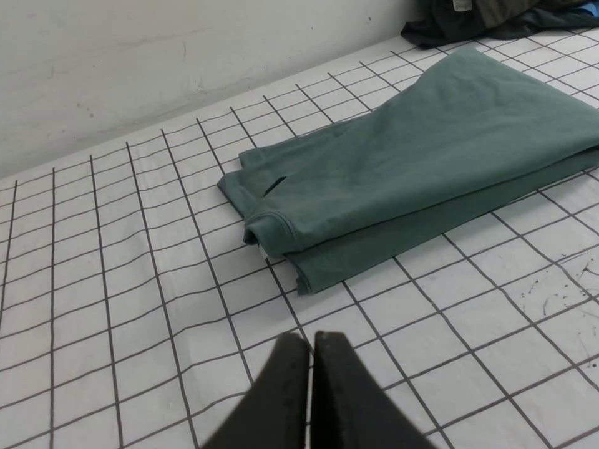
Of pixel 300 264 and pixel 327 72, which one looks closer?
pixel 300 264

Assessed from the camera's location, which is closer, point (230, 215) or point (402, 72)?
point (230, 215)

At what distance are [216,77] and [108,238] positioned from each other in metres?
0.297

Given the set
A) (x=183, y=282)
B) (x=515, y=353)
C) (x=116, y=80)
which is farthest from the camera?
(x=116, y=80)

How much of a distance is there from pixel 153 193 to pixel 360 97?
11.01 inches

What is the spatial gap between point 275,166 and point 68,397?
0.989ft

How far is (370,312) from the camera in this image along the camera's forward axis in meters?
0.425

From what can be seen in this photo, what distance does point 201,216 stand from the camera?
572 millimetres

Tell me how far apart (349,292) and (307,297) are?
34mm

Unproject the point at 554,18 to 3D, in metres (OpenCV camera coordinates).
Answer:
(0.330, -0.267, 0.737)

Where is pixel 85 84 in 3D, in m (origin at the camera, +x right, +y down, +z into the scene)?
(-0.265, -0.174, 0.703)

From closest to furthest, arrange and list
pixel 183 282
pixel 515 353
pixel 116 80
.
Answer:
1. pixel 515 353
2. pixel 183 282
3. pixel 116 80

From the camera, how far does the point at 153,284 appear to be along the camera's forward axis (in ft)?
1.646

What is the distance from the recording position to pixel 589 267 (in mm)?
416

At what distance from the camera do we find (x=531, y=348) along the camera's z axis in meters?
0.372

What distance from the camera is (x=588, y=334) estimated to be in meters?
0.372

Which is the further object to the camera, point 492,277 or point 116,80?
point 116,80

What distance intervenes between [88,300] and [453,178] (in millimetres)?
333

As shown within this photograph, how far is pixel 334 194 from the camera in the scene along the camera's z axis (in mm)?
472

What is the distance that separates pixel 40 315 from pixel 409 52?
57.3 centimetres

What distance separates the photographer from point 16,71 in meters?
0.662

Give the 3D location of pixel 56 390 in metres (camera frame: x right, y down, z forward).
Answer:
(-0.185, 0.126, 0.428)

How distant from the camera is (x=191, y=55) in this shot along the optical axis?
0.733 meters
